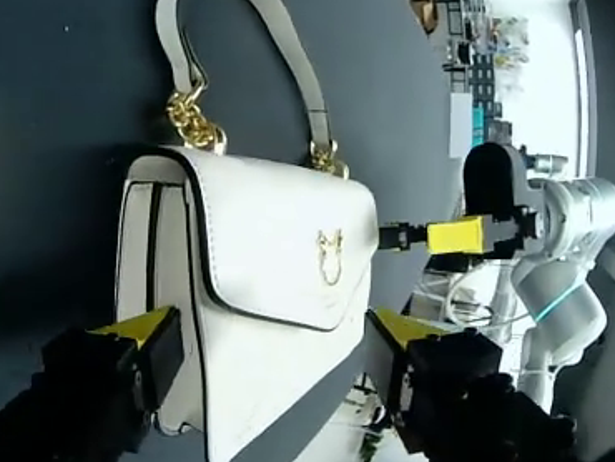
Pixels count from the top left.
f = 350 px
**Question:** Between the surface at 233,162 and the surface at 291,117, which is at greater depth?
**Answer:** surface at 291,117

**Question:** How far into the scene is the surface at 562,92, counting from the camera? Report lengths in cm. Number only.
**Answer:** 418.9

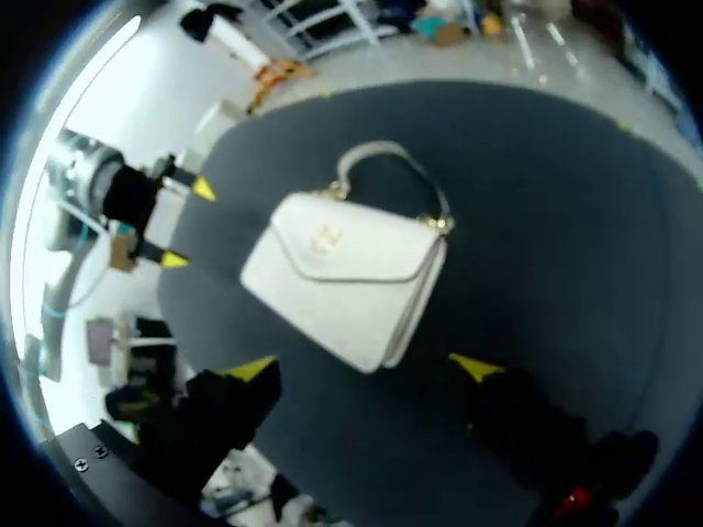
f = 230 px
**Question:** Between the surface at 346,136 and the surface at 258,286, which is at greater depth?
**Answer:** surface at 346,136

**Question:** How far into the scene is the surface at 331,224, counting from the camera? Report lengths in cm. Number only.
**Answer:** 22.6

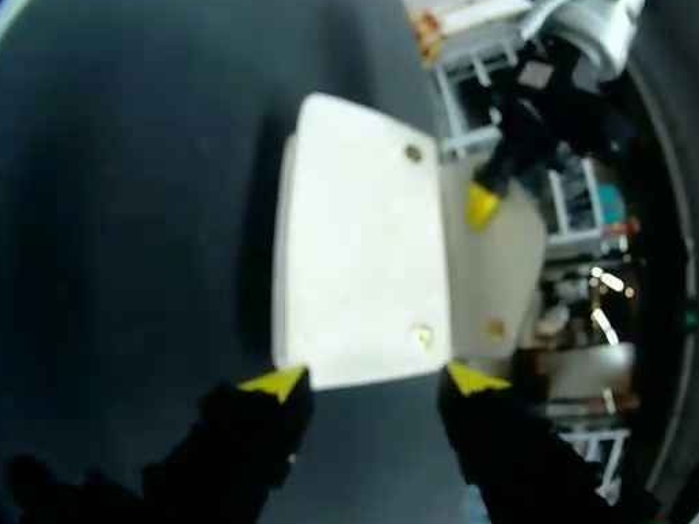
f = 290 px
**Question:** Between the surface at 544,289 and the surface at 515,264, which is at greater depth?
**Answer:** surface at 544,289

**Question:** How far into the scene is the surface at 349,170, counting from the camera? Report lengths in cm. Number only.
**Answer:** 19.2

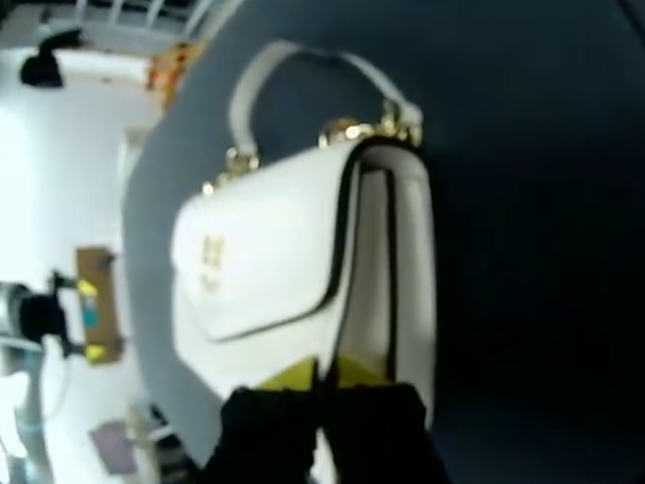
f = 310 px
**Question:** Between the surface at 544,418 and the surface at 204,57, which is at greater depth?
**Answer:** surface at 204,57

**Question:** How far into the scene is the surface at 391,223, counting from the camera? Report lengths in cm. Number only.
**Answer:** 11.9

